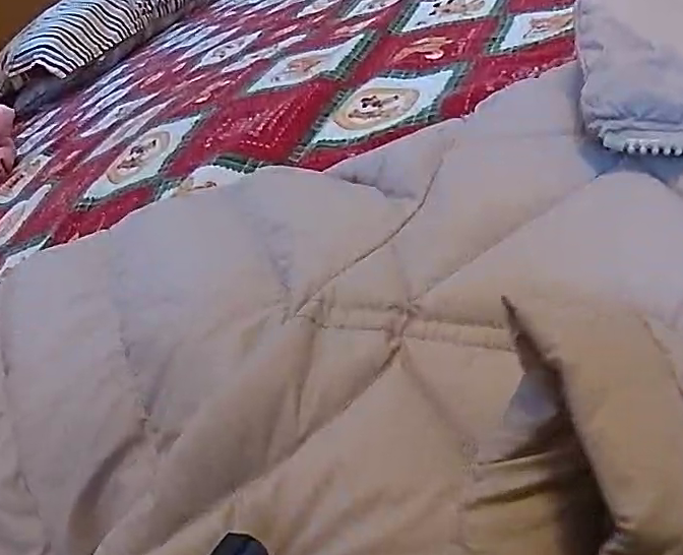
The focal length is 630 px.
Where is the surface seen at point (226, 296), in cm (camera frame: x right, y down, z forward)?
(-2.8, 0.4, 14.9)

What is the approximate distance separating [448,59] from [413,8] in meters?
0.162

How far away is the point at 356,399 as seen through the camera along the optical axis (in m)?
0.119

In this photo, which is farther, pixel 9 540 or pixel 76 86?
pixel 76 86

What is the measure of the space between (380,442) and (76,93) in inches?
39.51

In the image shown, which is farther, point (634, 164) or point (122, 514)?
point (634, 164)

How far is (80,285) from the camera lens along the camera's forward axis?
7.07 inches

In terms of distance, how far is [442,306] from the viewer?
0.126 m

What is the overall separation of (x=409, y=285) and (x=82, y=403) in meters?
0.085

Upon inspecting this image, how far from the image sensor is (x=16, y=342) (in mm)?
171

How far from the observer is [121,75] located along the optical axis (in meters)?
0.855

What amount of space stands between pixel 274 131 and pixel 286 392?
0.258 m

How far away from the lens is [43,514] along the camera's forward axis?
13.4 centimetres

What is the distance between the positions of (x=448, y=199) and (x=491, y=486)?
8.0 cm

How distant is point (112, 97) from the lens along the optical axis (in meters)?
0.725

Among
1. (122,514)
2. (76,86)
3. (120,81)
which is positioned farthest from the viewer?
(76,86)

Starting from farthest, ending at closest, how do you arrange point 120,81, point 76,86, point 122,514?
point 76,86
point 120,81
point 122,514

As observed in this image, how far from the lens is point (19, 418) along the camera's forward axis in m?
0.151

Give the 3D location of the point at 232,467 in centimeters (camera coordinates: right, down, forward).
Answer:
(-2.2, 3.5, 11.6)

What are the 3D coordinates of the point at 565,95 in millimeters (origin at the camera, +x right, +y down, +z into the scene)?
(72, -63, 196)

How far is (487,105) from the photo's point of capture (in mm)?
218

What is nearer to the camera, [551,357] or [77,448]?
[551,357]

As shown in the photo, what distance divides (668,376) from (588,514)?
0.080 ft
